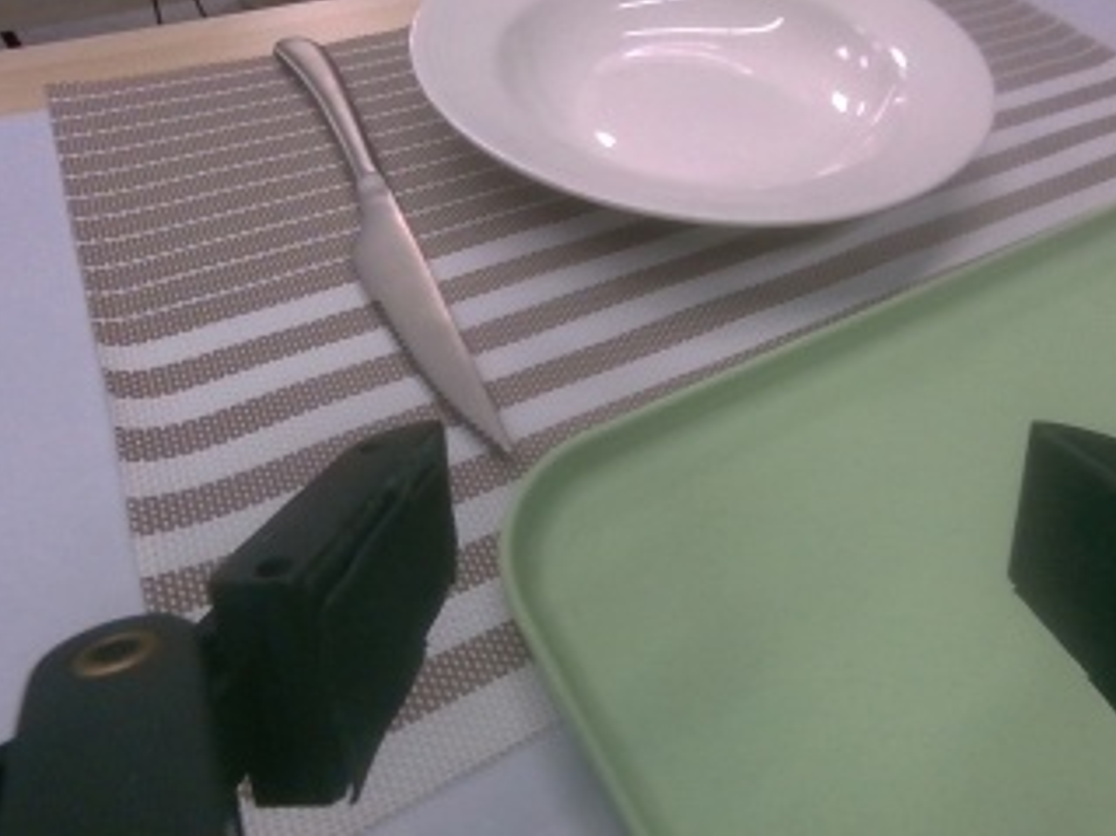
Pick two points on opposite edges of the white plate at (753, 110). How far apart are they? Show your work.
Actual size ≈ 18.7 cm
Opposite edges: (439, 110), (991, 110)
Size in pixels = 991 - 439 = 552 px
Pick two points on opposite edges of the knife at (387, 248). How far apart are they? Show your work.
Actual size ≈ 1.9 cm
Opposite edges: (353, 265), (410, 238)
Size in pixels = √((410 - 353)² + (265 - 238)²) = 63 px
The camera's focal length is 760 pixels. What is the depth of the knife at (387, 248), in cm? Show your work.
Distance from the camera = focal length · actual size / size in pixels = 760 · 1.9 / 63 = 22.9 cm
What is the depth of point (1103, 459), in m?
0.085
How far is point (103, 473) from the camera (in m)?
0.186
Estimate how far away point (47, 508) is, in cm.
18.0
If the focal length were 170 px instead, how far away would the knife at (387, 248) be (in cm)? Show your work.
Distance from the camera = focal length · actual size / size in pixels = 170 · 1.9 / 63 = 5.1 cm
